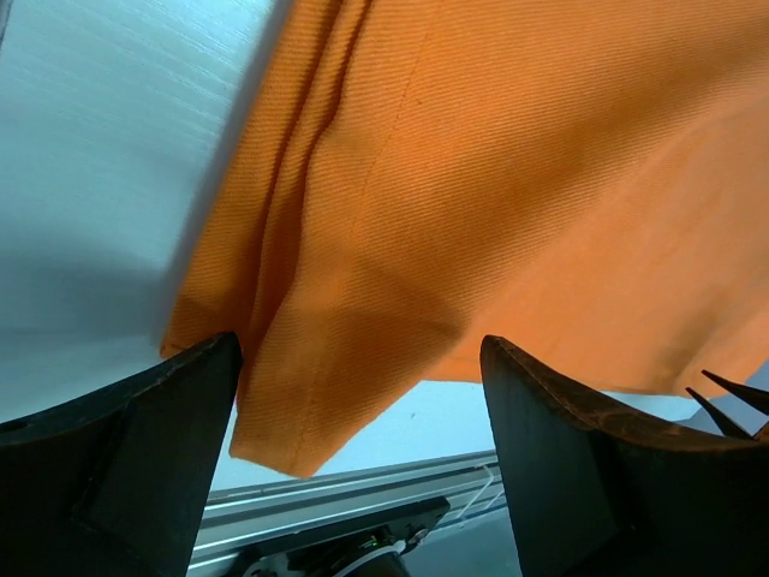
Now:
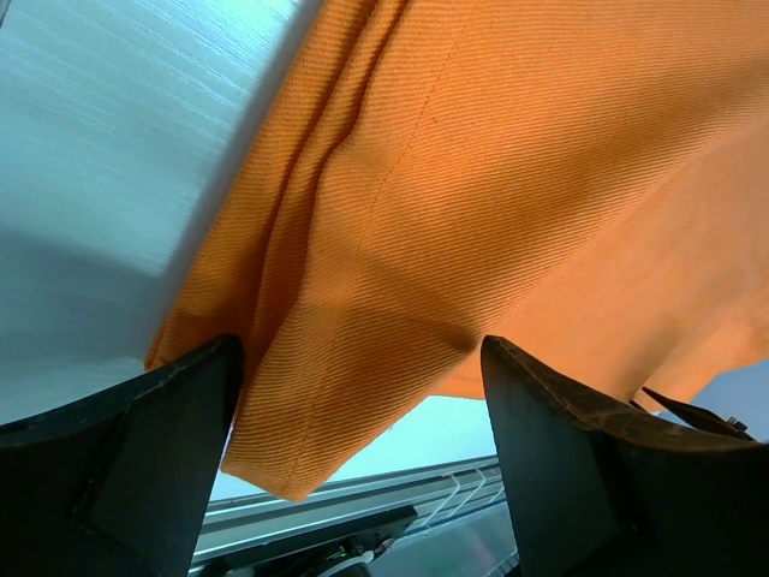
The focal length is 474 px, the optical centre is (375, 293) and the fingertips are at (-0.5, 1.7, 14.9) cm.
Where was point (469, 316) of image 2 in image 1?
[464, 292]
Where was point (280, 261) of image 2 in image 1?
[276, 246]
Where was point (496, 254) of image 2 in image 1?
[490, 229]
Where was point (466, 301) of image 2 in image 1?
[461, 276]
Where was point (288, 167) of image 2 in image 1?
[278, 156]
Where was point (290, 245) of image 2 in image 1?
[285, 230]
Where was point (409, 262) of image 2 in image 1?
[403, 241]
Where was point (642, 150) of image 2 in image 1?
[641, 119]
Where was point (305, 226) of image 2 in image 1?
[298, 211]
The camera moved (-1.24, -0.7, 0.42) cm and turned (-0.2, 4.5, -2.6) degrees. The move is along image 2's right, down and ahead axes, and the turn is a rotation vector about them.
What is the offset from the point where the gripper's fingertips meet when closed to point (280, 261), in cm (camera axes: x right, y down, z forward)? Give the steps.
In image 1: (276, 246)
Lens distortion: small
Corrected for the turn = (276, 246) rotated by (0.2, -4.5, 2.6) degrees = (239, 238)
Parallax in x = 239 − 280 = -41 px
Pixels from centre = 239 − 375 = -136 px
Depth = (focal length × move right − pixels from centre × move ahead) / parallax = (474 × (-1.24) − (-136) × 0.42) / (-41) = (-587.76 − (-57.12)) / (-41) = -530.64 / (-41) = 12.9 cm
Right of the camera = (x − centre x) × depth / focal length = (280 − 375) × 12.9 / 474 = -2.6 cm
Down from the camera = (y − centre y) × depth / focal length = (261 − 293) × 12.9 / 474 = -0.9 cm
From the fingertips = (right, down, depth) − fingertips = (-2.6, -0.9, 12.9) − (-0.5, 1.7, 14.9) = (-2.1, -2.6, -2.0) cm
Between the fingers? no
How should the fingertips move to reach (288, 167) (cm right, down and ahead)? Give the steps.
In image 1: (278, 156)
Lens distortion: small
Corrected for the turn = (278, 156) rotated by (0.2, -4.5, 2.6) degrees = (245, 146)
Parallax in x = 245 − 288 = -43 px
Pixels from centre = 245 − 375 = -130 px
Depth = (focal length × move right − pixels from centre × move ahead) / parallax = (474 × (-1.24) − (-130) × 0.42) / (-43) = (-587.76 − (-54.6)) / (-43) = -533.16 / (-43) = 12.4 cm
Right of the camera = (x − centre x) × depth / focal length = (288 − 375) × 12.4 / 474 = -2.3 cm
Down from the camera = (y − centre y) × depth / focal length = (167 − 293) × 12.4 / 474 = -3.3 cm
From the fingertips = (right, down, depth) − fingertips = (-2.3, -3.3, 12.4) − (-0.5, 1.7, 14.9) = (-1.8, -5.0, -2.5) cm
Between the fingers? no
